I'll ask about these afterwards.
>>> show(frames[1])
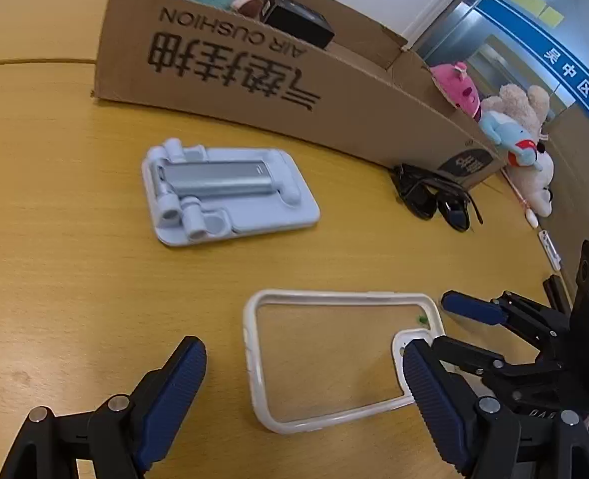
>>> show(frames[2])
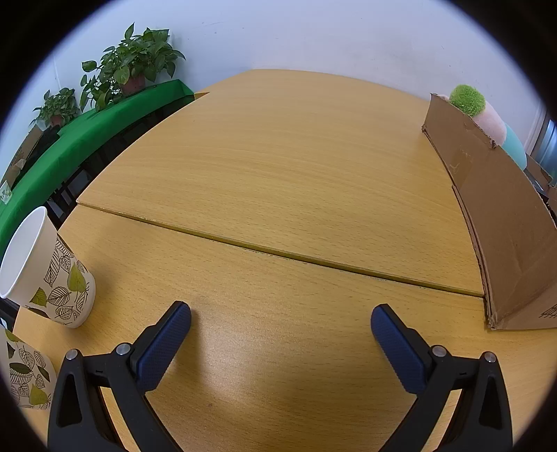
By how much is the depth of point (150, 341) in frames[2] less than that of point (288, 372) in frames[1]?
7.7 cm
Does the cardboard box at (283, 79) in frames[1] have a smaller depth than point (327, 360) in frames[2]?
no
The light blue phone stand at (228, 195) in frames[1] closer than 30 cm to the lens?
yes
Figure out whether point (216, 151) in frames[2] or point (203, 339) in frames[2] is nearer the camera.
point (203, 339) in frames[2]
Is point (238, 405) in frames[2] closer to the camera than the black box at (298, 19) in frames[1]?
yes
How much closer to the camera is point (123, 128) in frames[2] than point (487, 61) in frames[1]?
23.9 cm
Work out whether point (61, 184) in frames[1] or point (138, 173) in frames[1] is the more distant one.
point (138, 173) in frames[1]
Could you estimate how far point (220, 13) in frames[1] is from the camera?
13.5 cm
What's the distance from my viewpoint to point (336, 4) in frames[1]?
40.6 cm
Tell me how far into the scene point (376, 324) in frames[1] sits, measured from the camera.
19.0 cm
